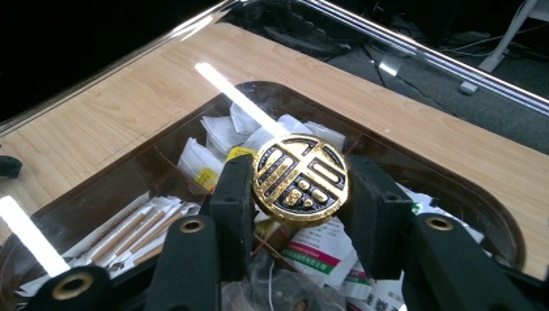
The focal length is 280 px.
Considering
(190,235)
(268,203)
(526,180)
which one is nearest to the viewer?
(190,235)

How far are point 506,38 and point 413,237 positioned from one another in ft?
6.209

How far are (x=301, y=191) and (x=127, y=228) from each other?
0.549ft

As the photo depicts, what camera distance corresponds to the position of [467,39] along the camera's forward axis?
1.653 m

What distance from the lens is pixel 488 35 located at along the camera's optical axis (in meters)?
1.660

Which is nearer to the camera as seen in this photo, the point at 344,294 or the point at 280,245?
the point at 344,294

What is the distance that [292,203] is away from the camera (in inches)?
3.46

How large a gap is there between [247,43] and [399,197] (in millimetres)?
423

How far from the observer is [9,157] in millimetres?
280

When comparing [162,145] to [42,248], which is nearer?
[42,248]

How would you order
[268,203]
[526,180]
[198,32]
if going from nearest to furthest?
[268,203] < [526,180] < [198,32]

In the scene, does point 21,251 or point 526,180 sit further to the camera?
point 526,180

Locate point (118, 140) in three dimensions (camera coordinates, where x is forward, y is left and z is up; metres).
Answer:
(0.314, 0.175, 0.017)

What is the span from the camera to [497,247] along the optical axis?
181mm

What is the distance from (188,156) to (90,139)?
153 mm

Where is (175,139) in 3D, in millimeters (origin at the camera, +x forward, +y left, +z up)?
(241, 84, 14)

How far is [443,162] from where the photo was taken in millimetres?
293

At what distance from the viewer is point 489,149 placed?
30.3 cm

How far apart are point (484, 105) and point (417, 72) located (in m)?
0.344

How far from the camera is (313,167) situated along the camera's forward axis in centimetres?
9.4

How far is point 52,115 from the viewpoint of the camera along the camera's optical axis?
0.341 meters

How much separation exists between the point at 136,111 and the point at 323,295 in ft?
0.986

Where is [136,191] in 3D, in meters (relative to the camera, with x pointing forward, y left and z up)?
(0.233, 0.114, -0.030)
